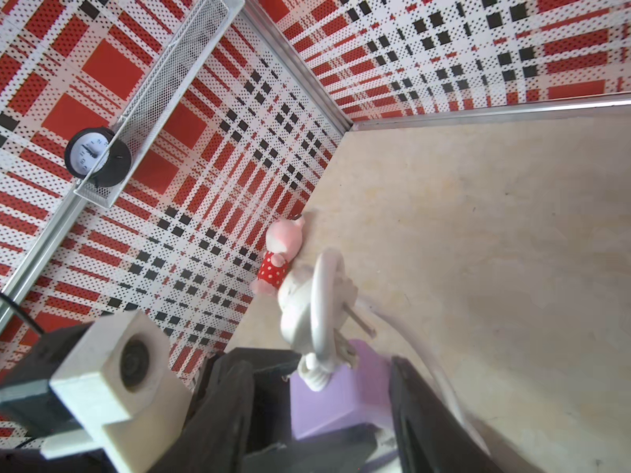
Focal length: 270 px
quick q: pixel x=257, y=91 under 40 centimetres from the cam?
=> no
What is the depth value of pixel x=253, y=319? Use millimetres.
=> 684 millimetres
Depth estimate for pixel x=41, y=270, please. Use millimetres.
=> 492 millimetres
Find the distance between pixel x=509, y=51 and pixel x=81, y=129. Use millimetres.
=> 761 millimetres
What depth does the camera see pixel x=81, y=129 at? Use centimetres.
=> 49.6 centimetres
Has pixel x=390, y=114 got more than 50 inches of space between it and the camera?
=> no
